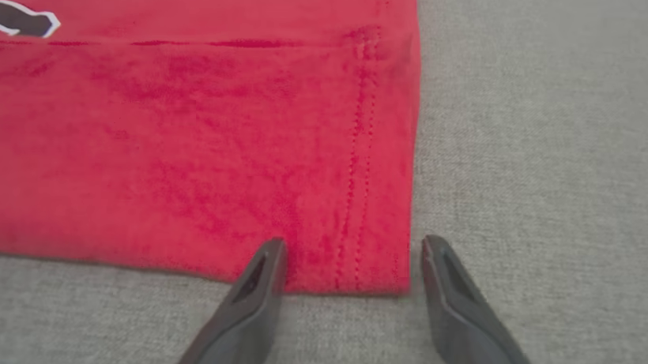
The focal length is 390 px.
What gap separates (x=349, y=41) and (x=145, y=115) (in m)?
0.076

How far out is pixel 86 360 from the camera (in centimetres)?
8.9

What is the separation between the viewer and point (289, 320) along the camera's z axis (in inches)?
3.69

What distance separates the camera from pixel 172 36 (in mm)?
153

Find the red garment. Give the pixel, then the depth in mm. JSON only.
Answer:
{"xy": [118, 136], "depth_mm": 126}

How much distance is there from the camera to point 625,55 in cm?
15.9

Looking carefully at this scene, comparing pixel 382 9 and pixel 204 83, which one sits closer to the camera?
pixel 204 83

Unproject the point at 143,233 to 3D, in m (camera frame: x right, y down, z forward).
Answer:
(-0.049, 0.014, 0.108)

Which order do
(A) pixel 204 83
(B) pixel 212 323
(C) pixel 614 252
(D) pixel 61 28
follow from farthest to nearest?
1. (D) pixel 61 28
2. (A) pixel 204 83
3. (C) pixel 614 252
4. (B) pixel 212 323

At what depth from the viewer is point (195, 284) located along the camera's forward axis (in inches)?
4.02

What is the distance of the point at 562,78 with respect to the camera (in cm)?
14.8

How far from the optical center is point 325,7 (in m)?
0.166

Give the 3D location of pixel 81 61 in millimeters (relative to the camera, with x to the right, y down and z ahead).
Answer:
(-85, -42, 144)

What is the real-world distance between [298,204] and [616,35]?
0.165 m

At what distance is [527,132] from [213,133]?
0.341 ft

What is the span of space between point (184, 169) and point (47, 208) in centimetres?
3.8

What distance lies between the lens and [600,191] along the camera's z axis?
116mm

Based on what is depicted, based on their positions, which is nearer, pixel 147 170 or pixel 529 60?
pixel 147 170
